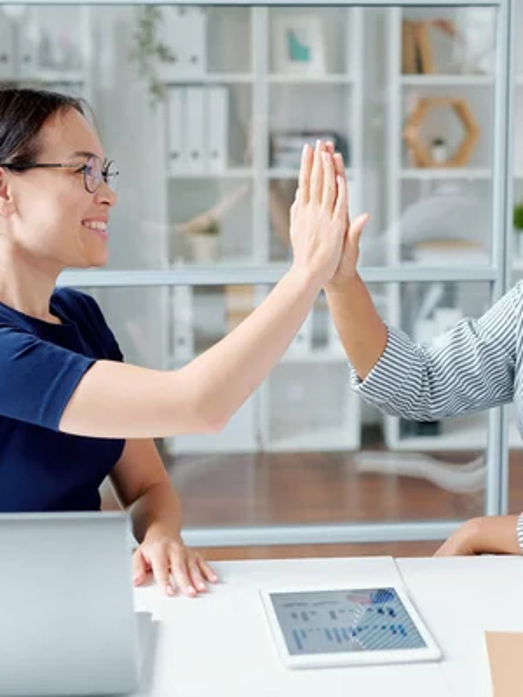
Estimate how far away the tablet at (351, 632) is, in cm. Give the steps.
Edge pixels: (270, 630), (425, 624)
True size: about 18.2 cm
Size in pixels = sqrt((425 - 270)^2 + (630 - 624)^2) = 155 px
Focal length: about 1170 px
Distance = focal length * true size / size in pixels = 1170 * 18.2 / 155 = 137.4 cm
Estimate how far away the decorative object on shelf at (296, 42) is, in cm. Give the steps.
Edge pixels: (300, 15), (300, 74)
True size: about 15.7 cm
Size in pixels = 74 - 15 = 59 px
Distance = focal length * true size / size in pixels = 1170 * 15.7 / 59 = 311.3 cm
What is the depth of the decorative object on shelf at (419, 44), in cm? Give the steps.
Edge pixels: (417, 20), (418, 74)
True size: about 14.4 cm
Size in pixels = sqrt((418 - 417)^2 + (74 - 20)^2) = 54 px
Distance = focal length * true size / size in pixels = 1170 * 14.4 / 54 = 312.0 cm
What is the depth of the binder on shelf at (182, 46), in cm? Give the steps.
Edge pixels: (182, 7), (184, 78)
True size: about 18.8 cm
Size in pixels = sqrt((184 - 182)^2 + (78 - 7)^2) = 71 px
Distance = focal length * true size / size in pixels = 1170 * 18.8 / 71 = 309.8 cm
